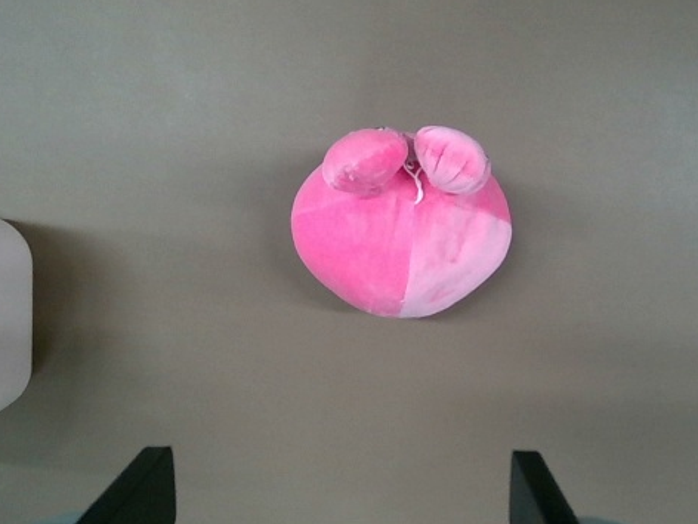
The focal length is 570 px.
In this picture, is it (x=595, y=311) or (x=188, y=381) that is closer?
(x=595, y=311)

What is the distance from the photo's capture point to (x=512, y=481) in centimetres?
15.5

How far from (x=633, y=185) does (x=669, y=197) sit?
36mm

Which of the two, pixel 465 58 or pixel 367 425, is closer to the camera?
pixel 465 58

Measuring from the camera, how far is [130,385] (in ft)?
1.98

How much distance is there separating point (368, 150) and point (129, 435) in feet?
1.40

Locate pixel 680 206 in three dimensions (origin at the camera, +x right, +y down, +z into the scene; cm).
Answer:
(31.9, -5.3, 52.7)

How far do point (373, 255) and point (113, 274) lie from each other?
301mm

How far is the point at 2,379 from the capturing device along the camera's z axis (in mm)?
529

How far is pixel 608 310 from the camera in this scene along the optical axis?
54.7cm

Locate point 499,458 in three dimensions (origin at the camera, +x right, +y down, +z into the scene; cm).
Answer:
(15.4, 20.1, 57.7)

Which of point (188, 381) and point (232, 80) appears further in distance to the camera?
point (188, 381)

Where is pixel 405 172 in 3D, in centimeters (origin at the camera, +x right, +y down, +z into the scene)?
(4.1, -6.4, 40.6)

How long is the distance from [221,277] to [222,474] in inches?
8.18

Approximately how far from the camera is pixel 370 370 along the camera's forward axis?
577 mm

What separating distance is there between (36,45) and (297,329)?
37.2 centimetres

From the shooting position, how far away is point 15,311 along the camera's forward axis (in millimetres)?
539

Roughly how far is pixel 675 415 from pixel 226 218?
489 mm

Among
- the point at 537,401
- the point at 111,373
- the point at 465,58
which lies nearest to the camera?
the point at 465,58

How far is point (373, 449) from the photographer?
23.14 inches

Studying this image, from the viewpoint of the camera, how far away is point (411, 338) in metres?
0.57

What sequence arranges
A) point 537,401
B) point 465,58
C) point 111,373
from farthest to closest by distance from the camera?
1. point 111,373
2. point 537,401
3. point 465,58

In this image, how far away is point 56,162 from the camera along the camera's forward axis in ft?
1.90
